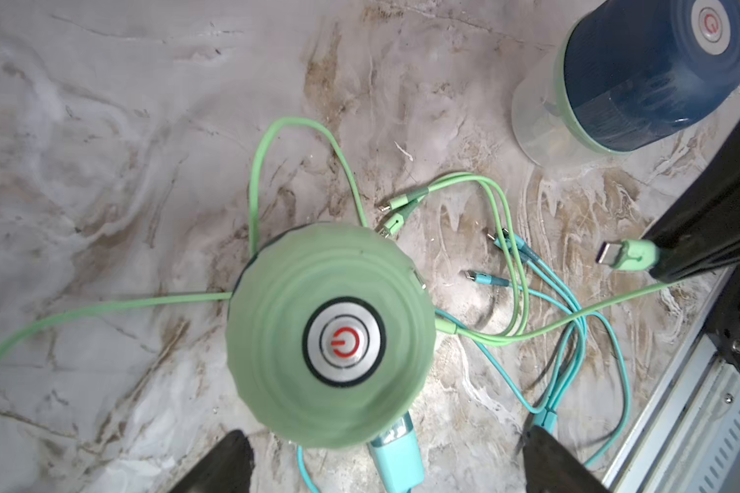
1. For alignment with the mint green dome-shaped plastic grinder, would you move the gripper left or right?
left
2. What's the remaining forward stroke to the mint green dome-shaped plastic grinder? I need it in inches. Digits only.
1.1
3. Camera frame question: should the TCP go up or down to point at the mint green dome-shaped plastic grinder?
up
